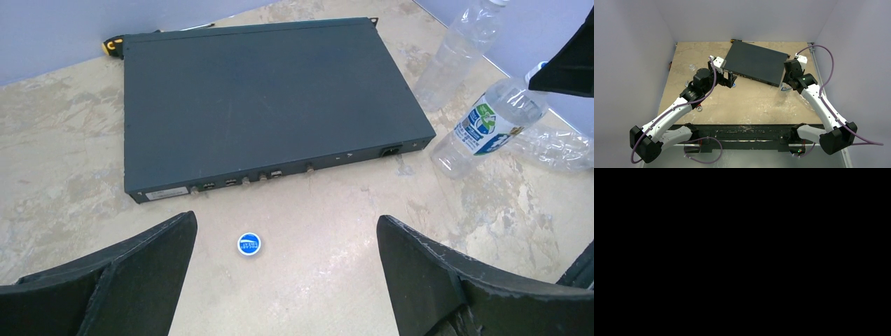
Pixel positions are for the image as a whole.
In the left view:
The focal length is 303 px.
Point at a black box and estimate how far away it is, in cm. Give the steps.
Position in the image: (266, 105)
Endpoints: (124, 120), (398, 69)
Size in pixels = sqrt((398 - 124)**2 + (120 - 69)**2) = 279 px
Physical size ~ 43.9 cm
Depth = focal length * physical size / size in pixels = 303 * 43.9 / 279 = 47.7 cm
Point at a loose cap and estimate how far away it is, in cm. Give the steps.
Position in the image: (249, 244)
Endpoints: (249, 232), (249, 256)
Size in pixels = 256 - 232 = 24 px
Physical size ~ 2.8 cm
Depth = focal length * physical size / size in pixels = 303 * 2.8 / 24 = 35.4 cm
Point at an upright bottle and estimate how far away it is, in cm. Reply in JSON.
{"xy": [459, 52], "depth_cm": 43.9}
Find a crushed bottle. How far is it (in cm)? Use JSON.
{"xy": [561, 143], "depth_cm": 49.0}
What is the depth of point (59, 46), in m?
0.474
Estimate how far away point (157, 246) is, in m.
0.108
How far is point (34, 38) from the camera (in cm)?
44.9
